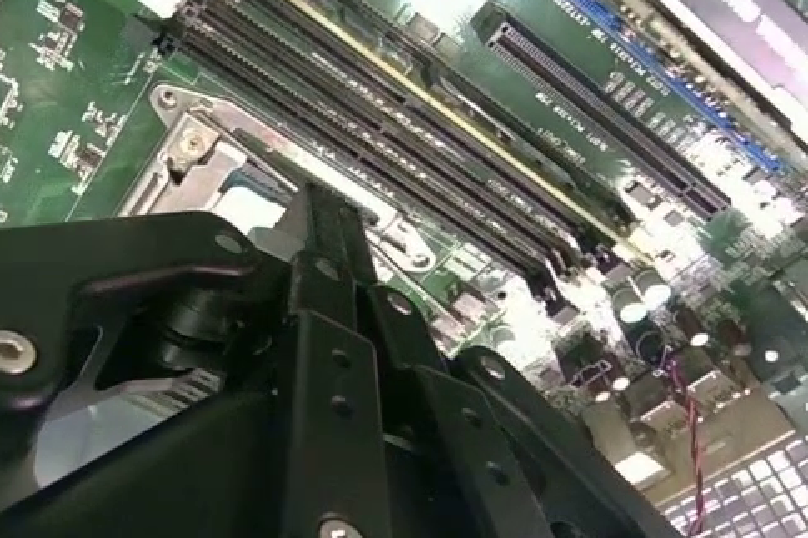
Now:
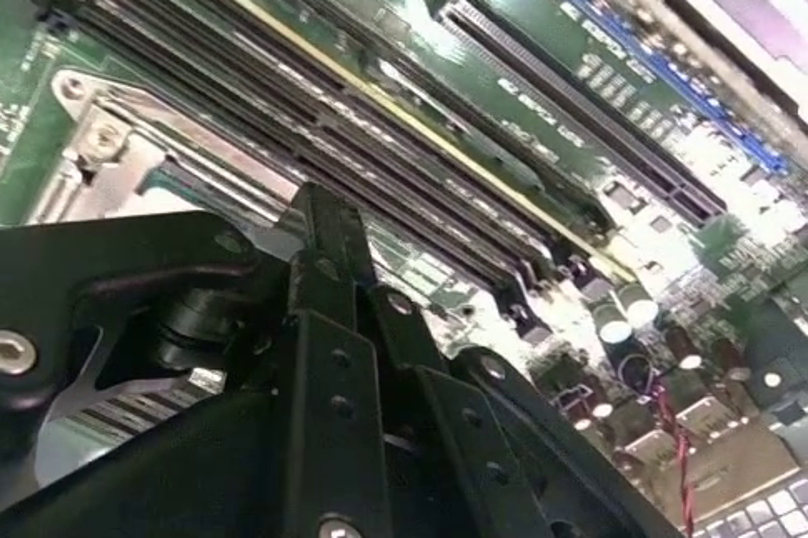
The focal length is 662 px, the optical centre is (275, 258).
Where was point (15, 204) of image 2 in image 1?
[108, 199]
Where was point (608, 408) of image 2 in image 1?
[626, 382]
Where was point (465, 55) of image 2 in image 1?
[509, 72]
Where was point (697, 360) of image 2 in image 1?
[705, 338]
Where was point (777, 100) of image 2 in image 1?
[774, 117]
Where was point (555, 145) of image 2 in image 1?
[583, 149]
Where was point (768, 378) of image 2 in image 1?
[768, 355]
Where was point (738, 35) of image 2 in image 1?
[745, 69]
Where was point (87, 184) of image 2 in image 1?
[175, 182]
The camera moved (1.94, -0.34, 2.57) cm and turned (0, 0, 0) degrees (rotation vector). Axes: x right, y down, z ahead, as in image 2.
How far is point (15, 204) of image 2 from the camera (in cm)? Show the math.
Match in image 1: (108, 199)
Lens distortion: small
With the camera's turn undone = (108, 199) rotated by (0, 0, 0) degrees = (108, 199)
Disparity in x = 108 - 15 = 93 px
Pixels from centre = 108 - 275 = -167 px
Depth = (focal length * move right - pixels from centre * move ahead) / disparity = (662 * 1.94 - (-167) * 2.57) / 93 = (1284.28 - (-429.19)) / 93 = 1713.47 / 93 = 18.4 cm
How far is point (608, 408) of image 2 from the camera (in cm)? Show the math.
Match in image 1: (626, 382)
Lens distortion: small
With the camera's turn undone = (626, 382) rotated by (0, 0, 0) degrees = (626, 382)
Disparity in y = 382 - 408 = -26 px
Pixels from centre = 382 - 258 = 124 px
Depth = (focal length * move down - pixels from centre * move ahead) / disparity = (662 * (-0.34) - 124 * 2.57) / (-26) = (-225.08 - 318.68) / (-26) = -543.76 / (-26) = 20.9 cm
